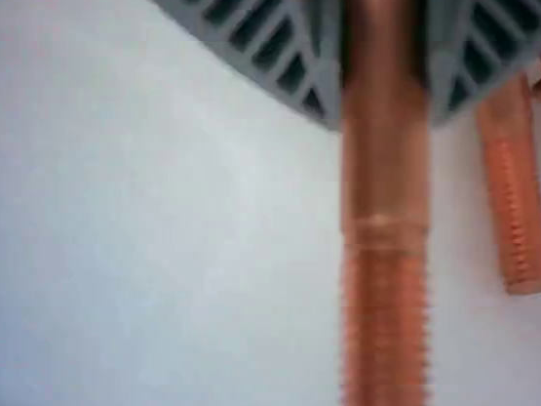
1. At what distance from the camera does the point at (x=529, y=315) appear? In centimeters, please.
around 15.8 cm
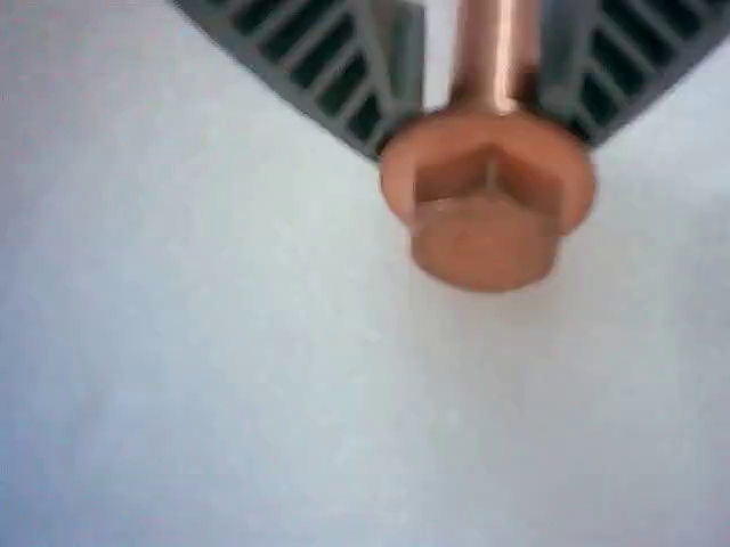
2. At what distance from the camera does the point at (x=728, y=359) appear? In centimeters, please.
around 15.3 cm
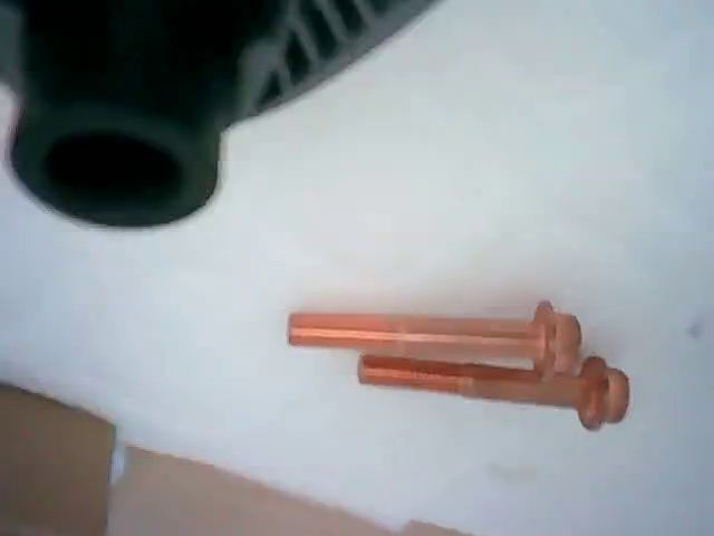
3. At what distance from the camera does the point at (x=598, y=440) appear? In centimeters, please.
around 20.0 cm
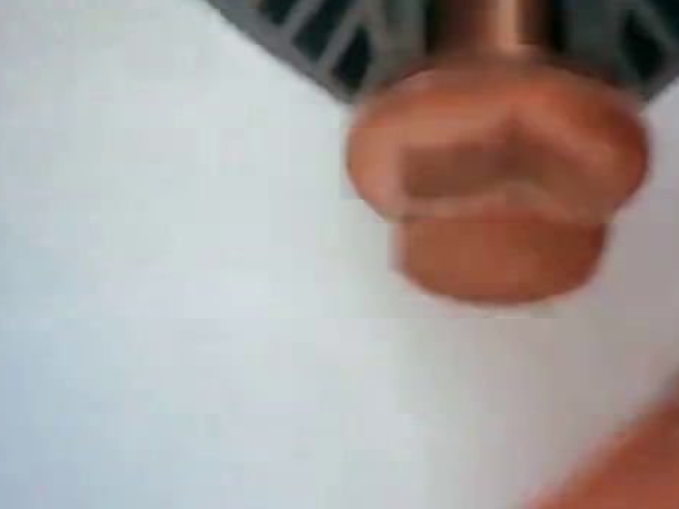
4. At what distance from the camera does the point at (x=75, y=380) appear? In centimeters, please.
around 15.6 cm
